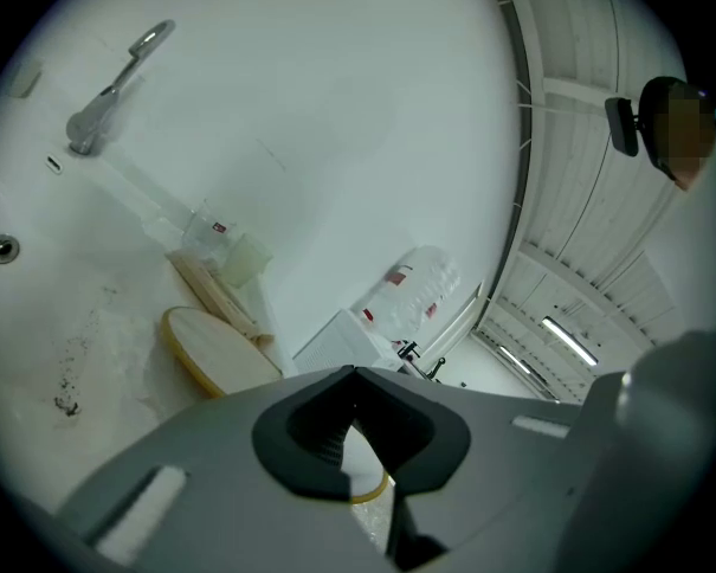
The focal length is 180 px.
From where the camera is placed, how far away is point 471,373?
436.1 centimetres

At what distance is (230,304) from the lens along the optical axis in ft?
0.761

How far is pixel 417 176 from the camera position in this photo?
0.585 meters

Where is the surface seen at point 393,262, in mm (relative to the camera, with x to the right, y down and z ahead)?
(161, -110, 796)

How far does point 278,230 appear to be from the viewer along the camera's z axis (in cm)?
43.5

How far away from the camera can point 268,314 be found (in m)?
0.311

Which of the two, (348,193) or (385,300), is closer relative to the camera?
(348,193)

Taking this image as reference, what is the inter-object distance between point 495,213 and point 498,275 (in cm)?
201.5

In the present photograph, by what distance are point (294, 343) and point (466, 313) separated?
12.565 ft

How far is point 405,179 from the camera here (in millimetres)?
565

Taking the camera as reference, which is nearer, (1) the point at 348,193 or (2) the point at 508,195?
(1) the point at 348,193

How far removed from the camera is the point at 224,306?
221mm

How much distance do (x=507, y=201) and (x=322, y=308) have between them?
185.5 centimetres

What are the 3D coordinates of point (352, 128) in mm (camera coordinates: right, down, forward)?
(-14, -413, 373)

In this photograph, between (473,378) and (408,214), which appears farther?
(473,378)

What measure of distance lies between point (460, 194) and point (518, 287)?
2878 mm

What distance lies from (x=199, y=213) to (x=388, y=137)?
544mm

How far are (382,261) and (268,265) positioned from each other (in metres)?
0.457

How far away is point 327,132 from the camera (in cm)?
35.0

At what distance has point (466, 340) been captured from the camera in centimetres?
491.1

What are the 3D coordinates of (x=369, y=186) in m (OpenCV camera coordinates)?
(0.037, -0.310, 0.508)

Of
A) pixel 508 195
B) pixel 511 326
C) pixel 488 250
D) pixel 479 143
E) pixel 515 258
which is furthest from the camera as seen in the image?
pixel 511 326

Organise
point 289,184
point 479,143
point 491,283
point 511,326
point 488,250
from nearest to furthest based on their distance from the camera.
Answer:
1. point 289,184
2. point 479,143
3. point 488,250
4. point 491,283
5. point 511,326
